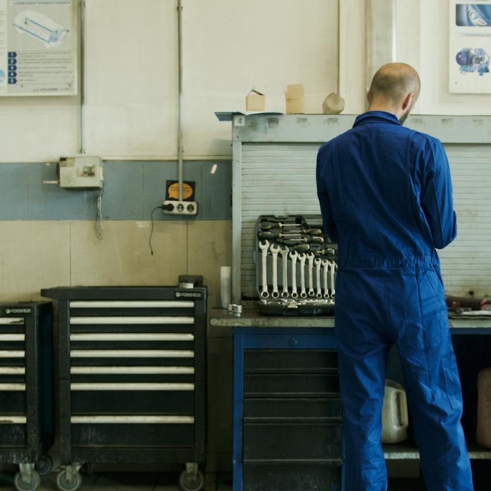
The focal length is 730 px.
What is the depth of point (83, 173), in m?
3.424
